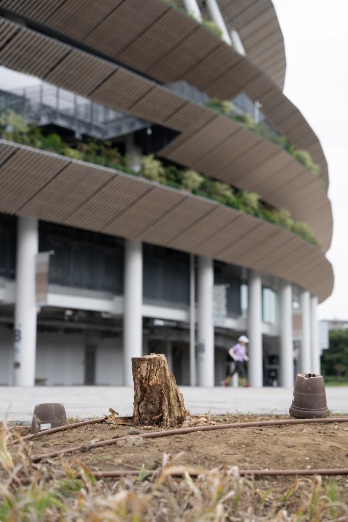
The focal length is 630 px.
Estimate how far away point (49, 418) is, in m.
5.781
